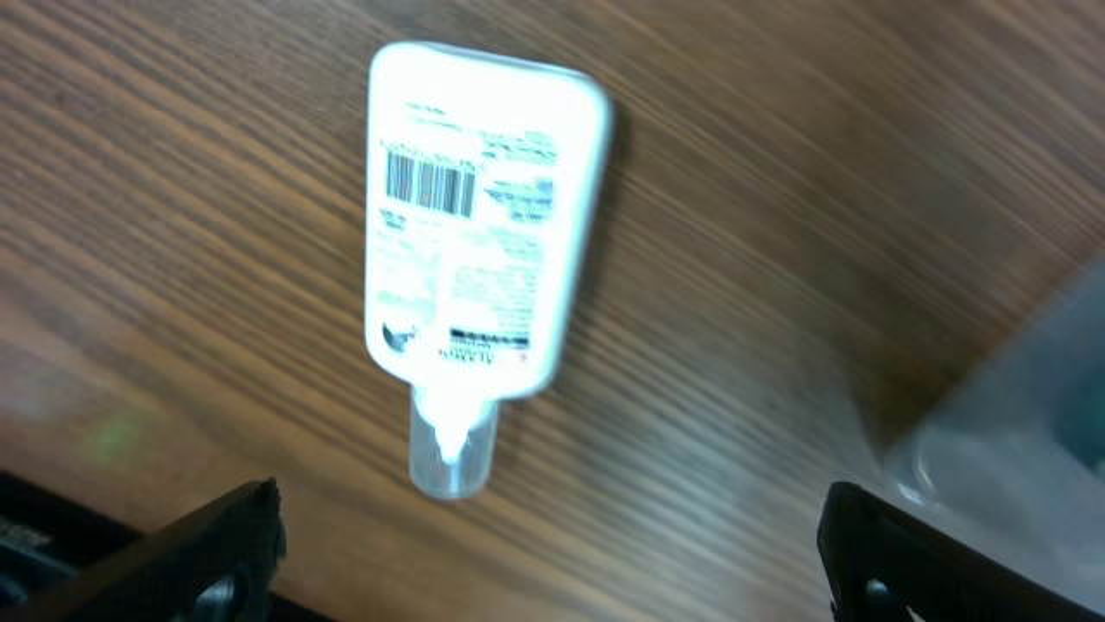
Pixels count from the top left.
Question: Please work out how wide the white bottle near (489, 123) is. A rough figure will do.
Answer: 0.06 m, roughly.

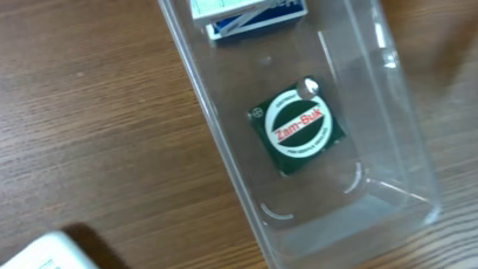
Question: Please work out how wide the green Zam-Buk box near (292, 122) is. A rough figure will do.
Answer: 0.06 m, roughly.

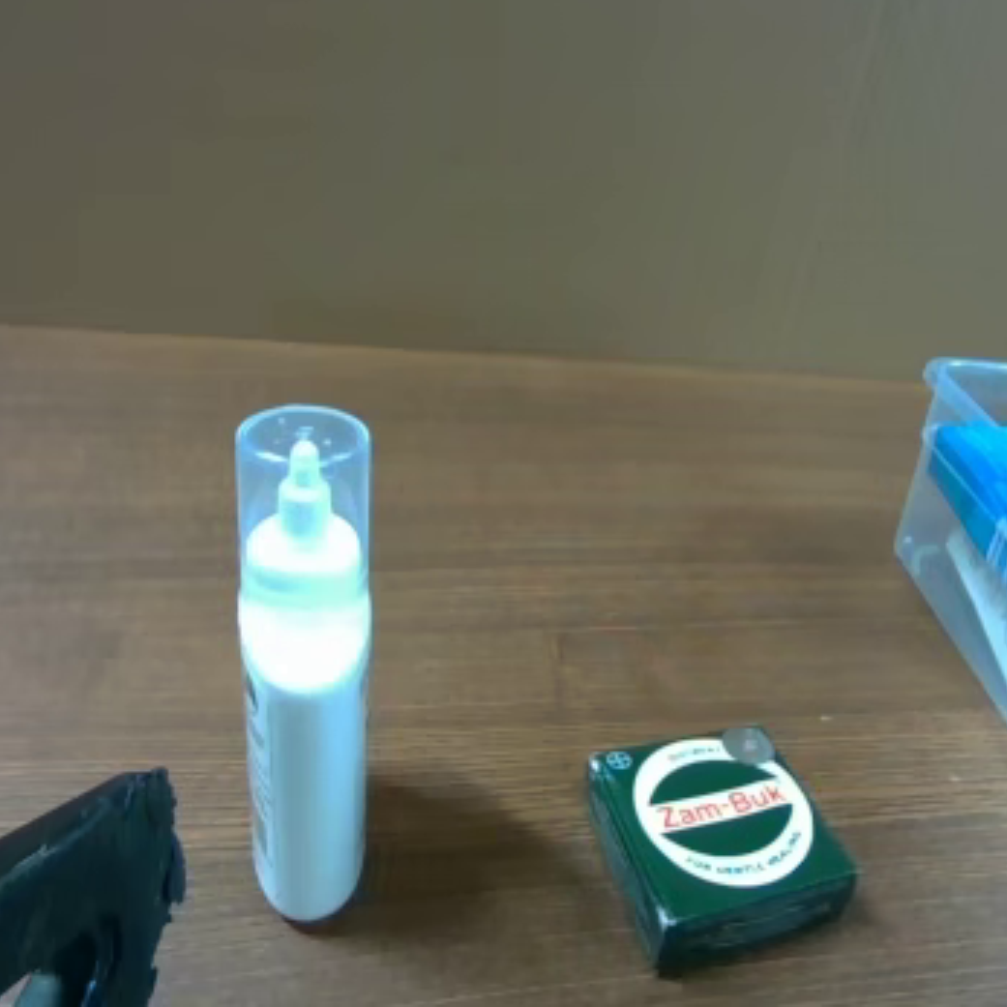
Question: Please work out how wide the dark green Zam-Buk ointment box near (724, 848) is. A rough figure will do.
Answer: 0.06 m, roughly.

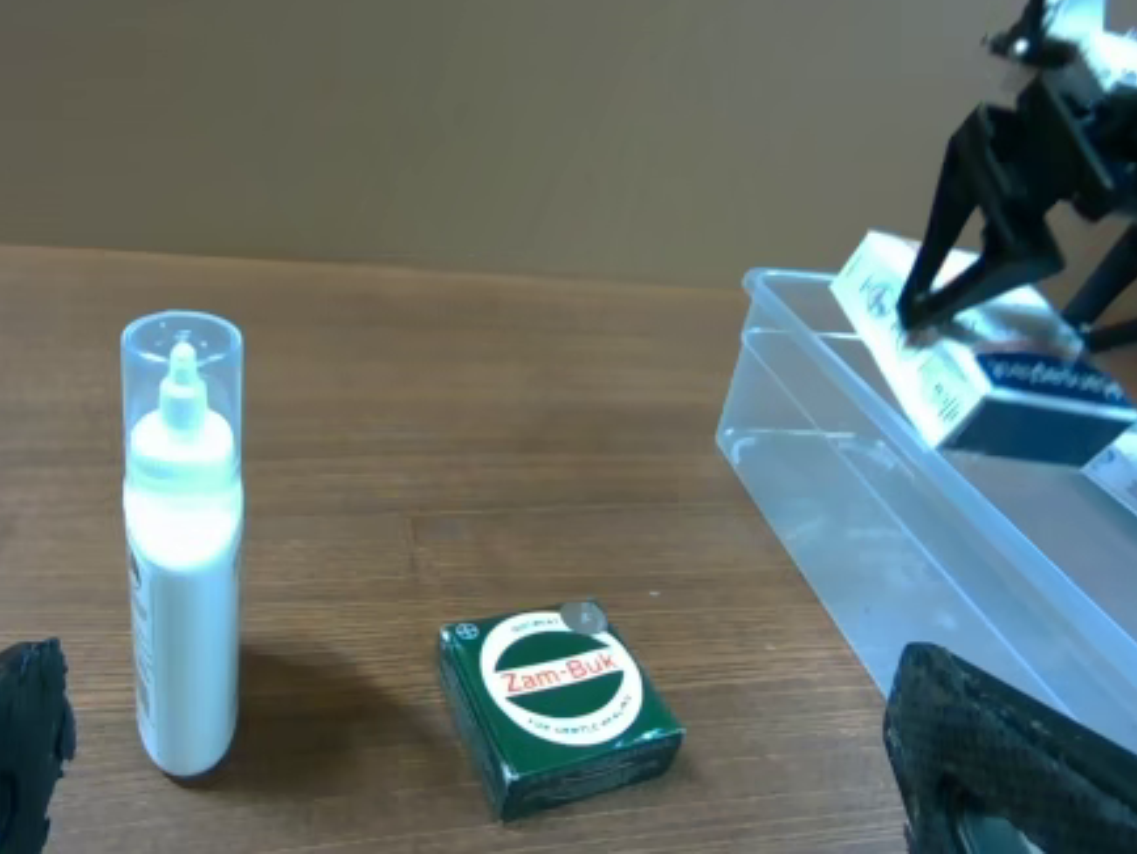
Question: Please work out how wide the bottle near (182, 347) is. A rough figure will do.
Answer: 0.03 m, roughly.

